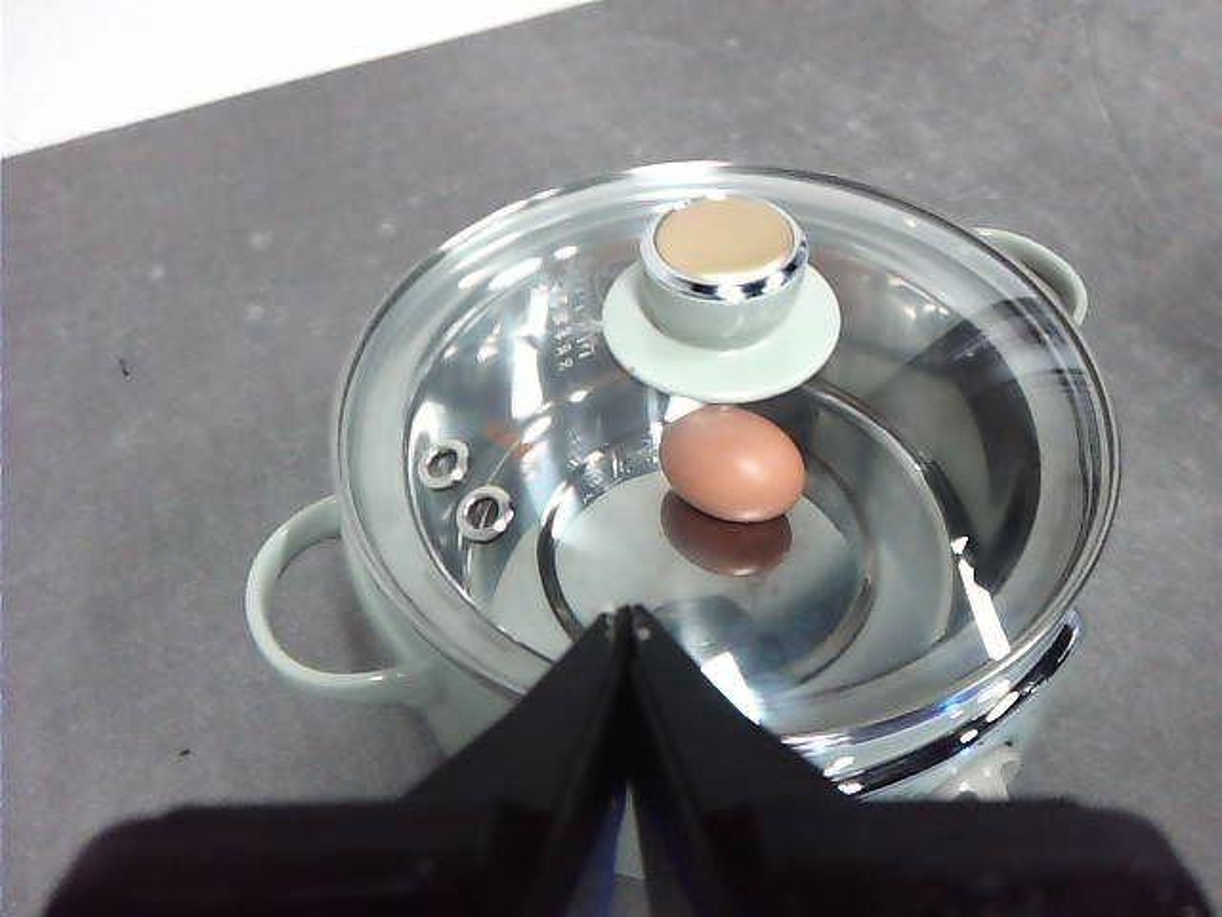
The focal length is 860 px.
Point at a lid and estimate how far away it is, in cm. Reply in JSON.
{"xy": [510, 511], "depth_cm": 33.1}
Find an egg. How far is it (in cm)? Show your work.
Location: (732, 463)
Edge pixels: (661, 463), (802, 463)
Size in pixels = 802 - 661 = 141 px
Physical size ≈ 5.2 cm
Distance = focal length · physical size / size in pixels = 860 · 5.2 / 141 = 31.7 cm
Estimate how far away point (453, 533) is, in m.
0.275
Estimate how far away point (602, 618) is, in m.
0.122
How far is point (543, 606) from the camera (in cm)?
34.8
